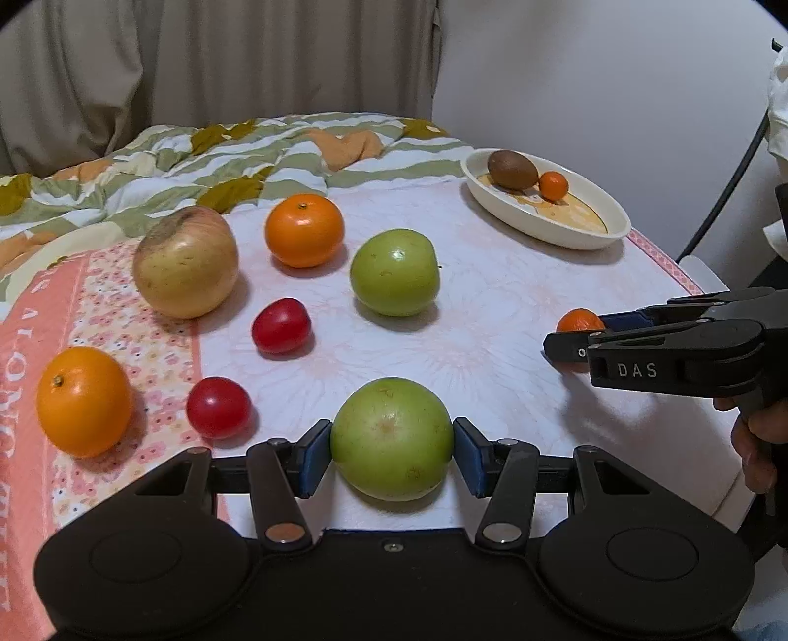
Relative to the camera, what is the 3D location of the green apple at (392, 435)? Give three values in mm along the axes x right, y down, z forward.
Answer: (0, 32, 126)
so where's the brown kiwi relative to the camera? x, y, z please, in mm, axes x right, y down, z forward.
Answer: (129, -192, 361)
